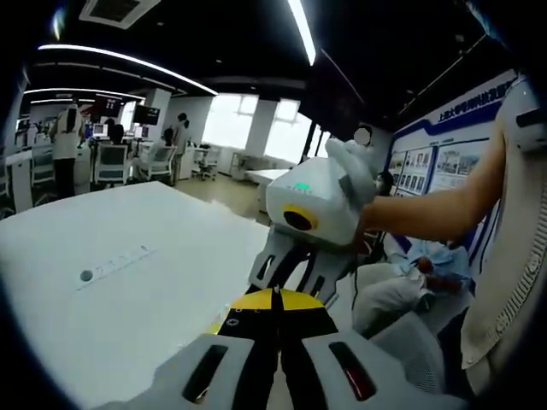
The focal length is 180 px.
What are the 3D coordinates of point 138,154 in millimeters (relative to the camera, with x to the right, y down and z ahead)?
(-2439, -910, 2421)

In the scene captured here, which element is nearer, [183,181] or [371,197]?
[371,197]

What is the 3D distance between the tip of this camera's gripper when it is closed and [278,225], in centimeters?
5.1

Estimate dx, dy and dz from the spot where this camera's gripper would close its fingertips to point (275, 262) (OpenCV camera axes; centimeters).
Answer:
(0.2, 0.3, 4.0)

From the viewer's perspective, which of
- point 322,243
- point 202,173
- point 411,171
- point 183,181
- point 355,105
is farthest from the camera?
point 202,173

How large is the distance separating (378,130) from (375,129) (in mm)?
73

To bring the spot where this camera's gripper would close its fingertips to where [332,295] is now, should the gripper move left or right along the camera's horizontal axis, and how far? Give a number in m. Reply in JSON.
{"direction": "right", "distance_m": 0.048}

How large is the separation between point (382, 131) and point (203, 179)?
4.733 metres

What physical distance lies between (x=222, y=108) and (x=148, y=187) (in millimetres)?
5079

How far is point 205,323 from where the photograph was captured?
28.2 cm

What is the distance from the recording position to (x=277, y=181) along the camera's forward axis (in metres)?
0.125

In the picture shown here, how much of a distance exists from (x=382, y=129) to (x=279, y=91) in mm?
2897

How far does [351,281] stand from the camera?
545mm

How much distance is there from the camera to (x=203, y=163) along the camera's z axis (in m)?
4.296

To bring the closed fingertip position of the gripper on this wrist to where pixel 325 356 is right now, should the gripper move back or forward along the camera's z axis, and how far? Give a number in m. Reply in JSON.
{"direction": "back", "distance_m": 0.081}

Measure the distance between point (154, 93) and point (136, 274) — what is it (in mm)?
6701

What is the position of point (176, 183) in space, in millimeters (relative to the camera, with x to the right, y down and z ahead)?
(-2194, -490, 3511)

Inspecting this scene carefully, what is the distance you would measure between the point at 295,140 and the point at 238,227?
14.404 feet

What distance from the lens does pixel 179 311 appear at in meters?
0.284

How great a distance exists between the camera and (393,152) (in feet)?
11.312

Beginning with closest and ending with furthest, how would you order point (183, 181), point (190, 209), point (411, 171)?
point (190, 209)
point (411, 171)
point (183, 181)

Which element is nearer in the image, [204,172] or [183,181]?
[183,181]

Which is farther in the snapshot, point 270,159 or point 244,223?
point 270,159

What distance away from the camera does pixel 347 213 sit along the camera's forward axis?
11.6 centimetres

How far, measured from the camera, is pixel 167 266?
1.280 feet

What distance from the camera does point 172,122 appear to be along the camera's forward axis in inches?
205.26

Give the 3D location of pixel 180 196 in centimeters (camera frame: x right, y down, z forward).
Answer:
(-50.9, -4.6, 86.5)
